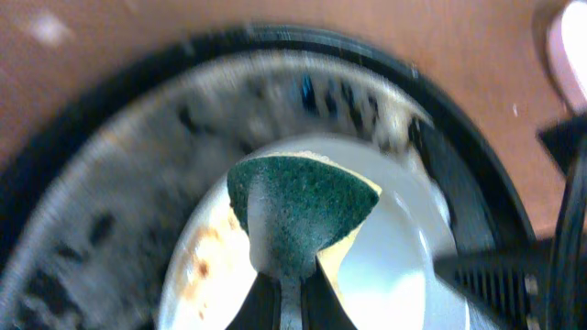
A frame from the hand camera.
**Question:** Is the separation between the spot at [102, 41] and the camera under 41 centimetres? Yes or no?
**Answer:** yes

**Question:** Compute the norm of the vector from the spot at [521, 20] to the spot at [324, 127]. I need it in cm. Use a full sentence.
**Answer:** The segment joining the spot at [521, 20] and the spot at [324, 127] has a length of 35.6 centimetres.

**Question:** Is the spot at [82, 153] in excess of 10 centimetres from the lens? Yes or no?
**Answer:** yes

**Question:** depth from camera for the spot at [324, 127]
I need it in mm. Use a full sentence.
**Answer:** The camera sees the spot at [324, 127] at a depth of 207 millimetres.

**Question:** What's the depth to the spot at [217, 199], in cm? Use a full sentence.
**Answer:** From the lens, the spot at [217, 199] is about 16.6 centimetres away.

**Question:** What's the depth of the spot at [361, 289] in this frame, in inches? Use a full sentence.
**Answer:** Relative to the camera, the spot at [361, 289] sits at a depth of 7.5 inches.

